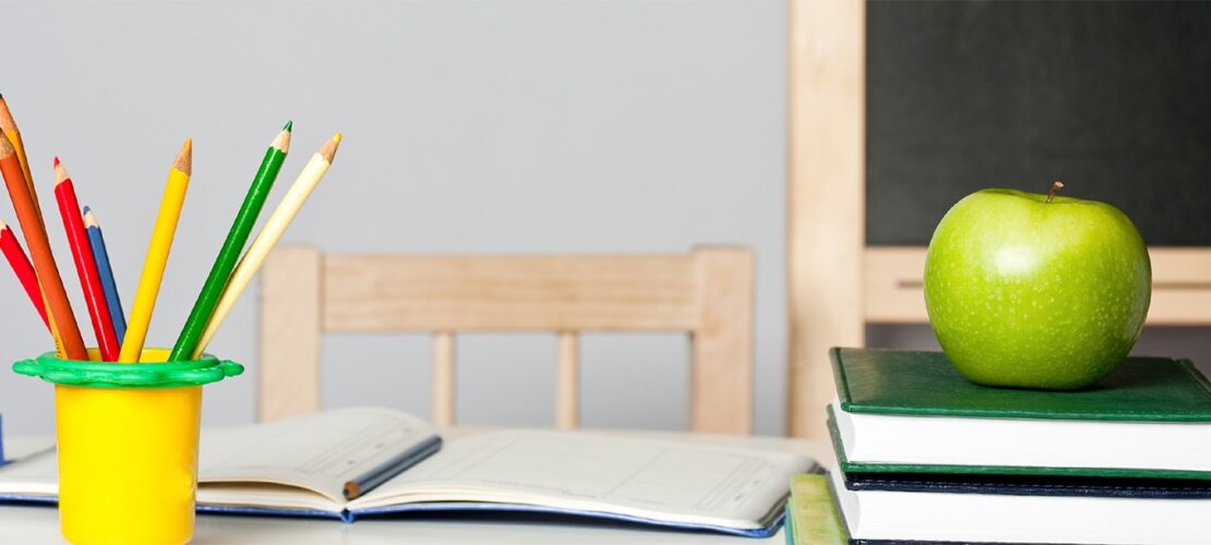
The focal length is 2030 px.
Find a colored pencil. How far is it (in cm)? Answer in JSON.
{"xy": [231, 246], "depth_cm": 69.2}
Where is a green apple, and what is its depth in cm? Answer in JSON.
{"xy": [1036, 288], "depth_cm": 71.3}
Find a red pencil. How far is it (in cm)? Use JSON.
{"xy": [84, 264], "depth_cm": 70.4}
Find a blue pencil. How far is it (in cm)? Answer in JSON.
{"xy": [105, 273], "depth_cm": 70.4}
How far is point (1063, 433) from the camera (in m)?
0.675
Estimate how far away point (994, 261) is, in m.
0.717
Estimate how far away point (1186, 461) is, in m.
0.675
